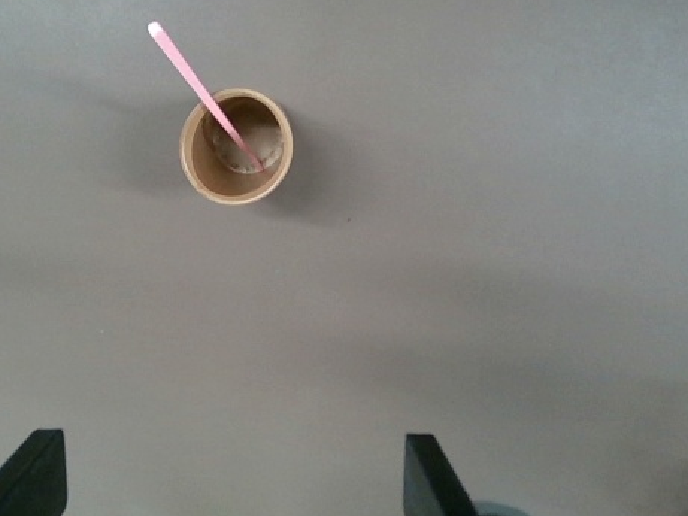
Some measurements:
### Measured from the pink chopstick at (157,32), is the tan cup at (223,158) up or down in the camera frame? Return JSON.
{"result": "down"}

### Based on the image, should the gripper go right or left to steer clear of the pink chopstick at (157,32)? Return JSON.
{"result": "right"}

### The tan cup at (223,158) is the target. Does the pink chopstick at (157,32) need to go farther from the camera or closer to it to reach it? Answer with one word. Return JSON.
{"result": "farther"}

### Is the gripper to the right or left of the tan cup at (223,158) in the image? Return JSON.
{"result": "right"}

